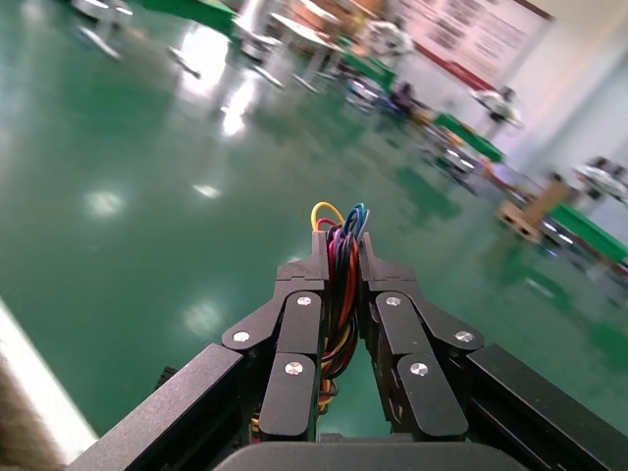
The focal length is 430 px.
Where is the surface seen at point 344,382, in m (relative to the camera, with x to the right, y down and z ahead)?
(0.132, 0.626, 1.816)

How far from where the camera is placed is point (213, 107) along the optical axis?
133.36 inches

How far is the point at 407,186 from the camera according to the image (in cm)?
414.9

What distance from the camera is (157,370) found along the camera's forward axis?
4.776 feet

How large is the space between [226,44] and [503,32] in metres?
3.959

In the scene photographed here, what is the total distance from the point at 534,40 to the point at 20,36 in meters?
6.090

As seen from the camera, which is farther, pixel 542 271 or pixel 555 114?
pixel 555 114

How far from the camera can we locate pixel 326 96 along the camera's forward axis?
5238mm

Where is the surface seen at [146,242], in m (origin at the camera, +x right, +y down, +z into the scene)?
(-0.744, 0.033, 1.901)

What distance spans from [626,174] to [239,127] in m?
5.371

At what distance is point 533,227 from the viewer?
511.9 cm

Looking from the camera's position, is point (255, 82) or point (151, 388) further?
point (255, 82)

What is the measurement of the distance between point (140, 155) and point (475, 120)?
5099 millimetres

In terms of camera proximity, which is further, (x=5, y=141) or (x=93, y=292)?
(x=5, y=141)

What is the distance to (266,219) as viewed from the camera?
2493 millimetres

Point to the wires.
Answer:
(340,285)

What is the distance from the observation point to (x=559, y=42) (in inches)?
230.02

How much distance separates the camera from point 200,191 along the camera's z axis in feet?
7.898
